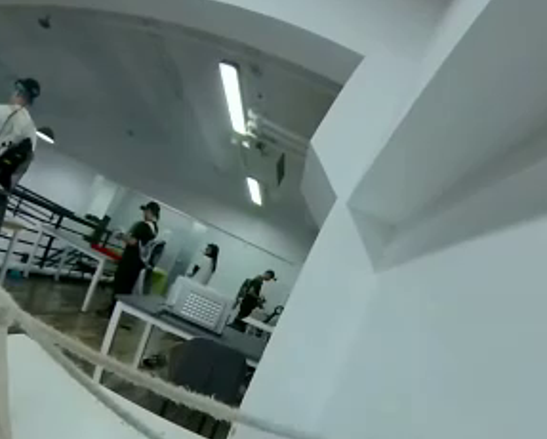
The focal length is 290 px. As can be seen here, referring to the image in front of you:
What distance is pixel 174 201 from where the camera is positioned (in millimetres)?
5943

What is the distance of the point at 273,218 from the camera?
18.537ft

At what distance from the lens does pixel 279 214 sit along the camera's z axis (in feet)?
18.504

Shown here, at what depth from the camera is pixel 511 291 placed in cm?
23.2

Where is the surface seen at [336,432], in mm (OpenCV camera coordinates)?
(114, 426, 467)

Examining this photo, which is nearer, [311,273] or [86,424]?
[86,424]

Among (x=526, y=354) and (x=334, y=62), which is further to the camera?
(x=334, y=62)

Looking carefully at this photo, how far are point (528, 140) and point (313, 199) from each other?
868 millimetres

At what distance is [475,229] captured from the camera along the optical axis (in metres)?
0.375

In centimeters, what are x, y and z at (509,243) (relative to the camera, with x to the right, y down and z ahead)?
(27.9, 1.3, 27.6)

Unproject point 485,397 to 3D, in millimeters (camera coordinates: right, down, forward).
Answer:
(194, 157, 184)

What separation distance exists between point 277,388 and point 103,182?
6721 mm

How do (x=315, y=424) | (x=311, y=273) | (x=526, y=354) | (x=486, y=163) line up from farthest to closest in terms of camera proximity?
(x=311, y=273)
(x=315, y=424)
(x=486, y=163)
(x=526, y=354)

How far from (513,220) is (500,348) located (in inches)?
6.96

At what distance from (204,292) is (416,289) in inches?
72.52

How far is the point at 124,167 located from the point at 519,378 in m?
7.098

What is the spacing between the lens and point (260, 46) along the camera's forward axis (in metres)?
1.442

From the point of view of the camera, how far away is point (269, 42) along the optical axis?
4.558 feet

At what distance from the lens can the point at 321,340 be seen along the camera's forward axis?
748mm

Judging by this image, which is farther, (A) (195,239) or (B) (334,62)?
(A) (195,239)

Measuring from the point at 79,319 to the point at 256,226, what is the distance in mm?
3356

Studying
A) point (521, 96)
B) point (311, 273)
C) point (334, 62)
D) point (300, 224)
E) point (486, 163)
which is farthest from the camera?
point (300, 224)

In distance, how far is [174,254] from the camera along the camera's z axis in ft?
18.297
